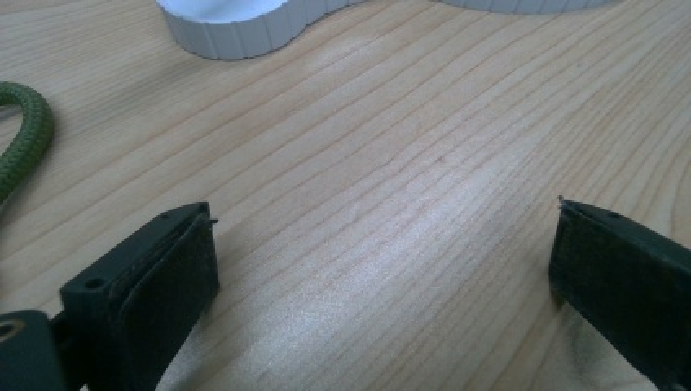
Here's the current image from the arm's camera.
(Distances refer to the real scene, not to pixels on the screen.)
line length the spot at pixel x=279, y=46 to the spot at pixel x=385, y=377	11.8 centimeters
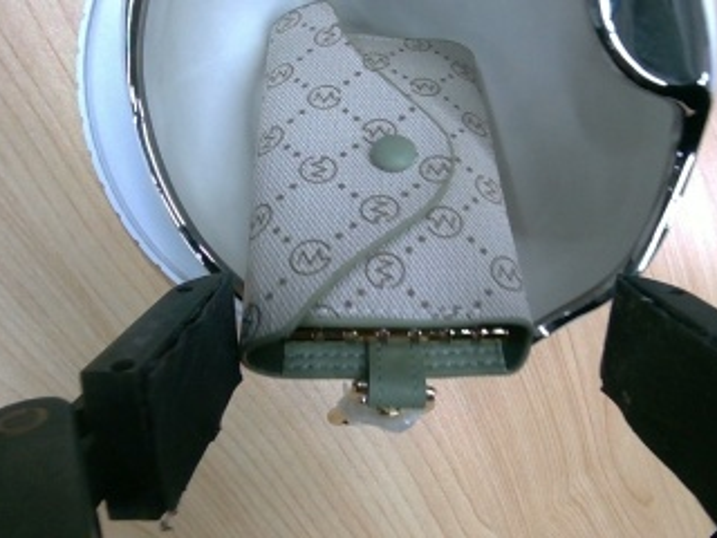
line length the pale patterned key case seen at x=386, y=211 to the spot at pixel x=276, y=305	2.6 centimeters
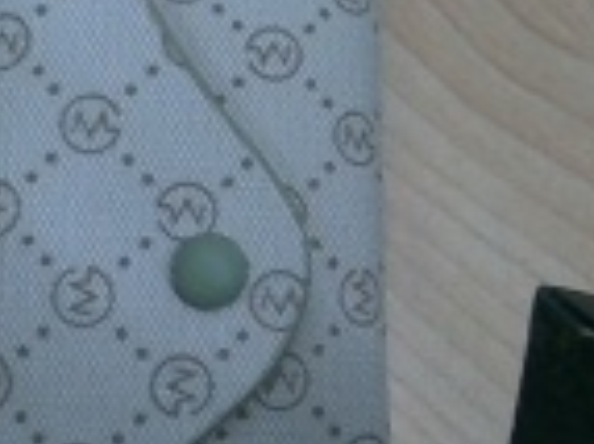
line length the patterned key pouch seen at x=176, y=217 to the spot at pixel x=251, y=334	1.9 centimeters
